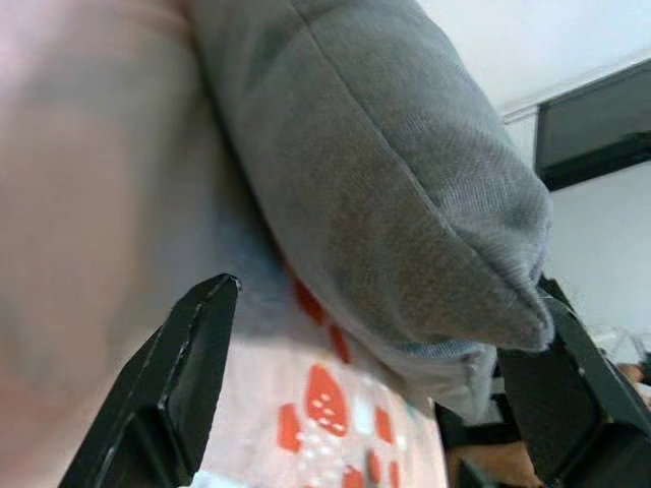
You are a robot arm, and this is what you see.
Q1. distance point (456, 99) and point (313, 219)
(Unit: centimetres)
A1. 5.4

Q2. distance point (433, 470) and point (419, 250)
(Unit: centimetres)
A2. 28.4

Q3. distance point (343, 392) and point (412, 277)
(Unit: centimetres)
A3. 15.6

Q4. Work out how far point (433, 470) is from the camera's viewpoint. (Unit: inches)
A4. 12.1

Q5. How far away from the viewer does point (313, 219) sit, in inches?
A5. 5.0

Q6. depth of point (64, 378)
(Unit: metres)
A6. 0.099

